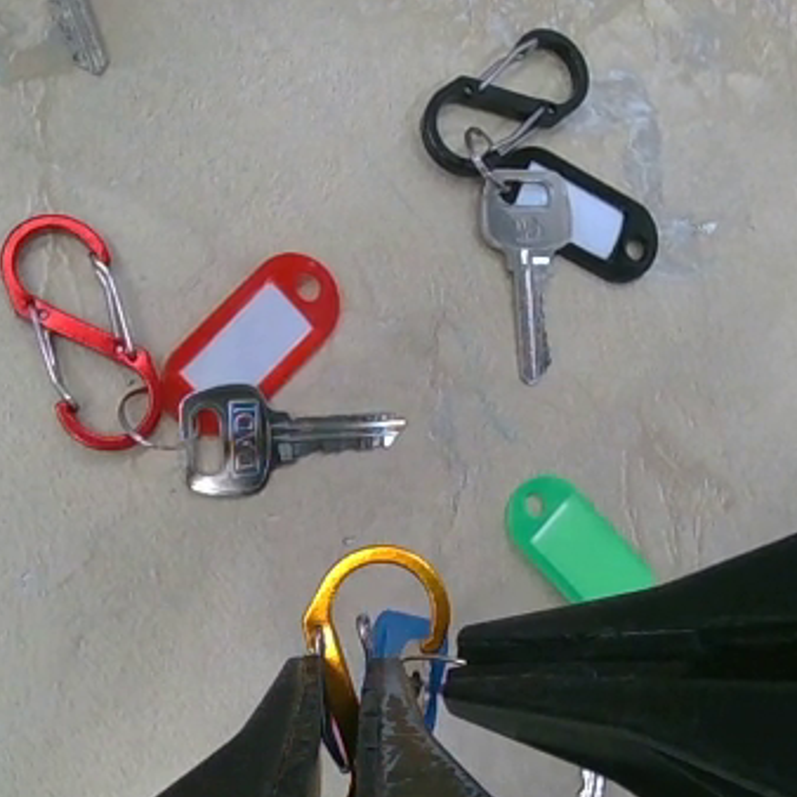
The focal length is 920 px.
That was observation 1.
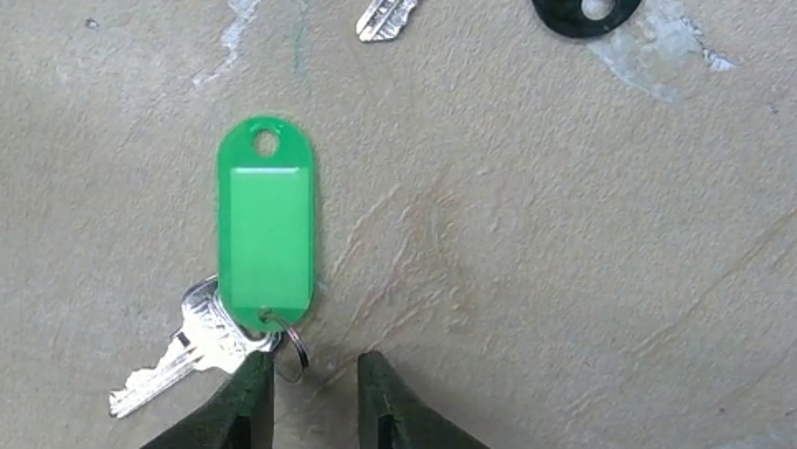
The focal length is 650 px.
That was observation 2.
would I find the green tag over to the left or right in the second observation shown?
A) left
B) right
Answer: A
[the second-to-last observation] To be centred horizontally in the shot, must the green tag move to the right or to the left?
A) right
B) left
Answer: B
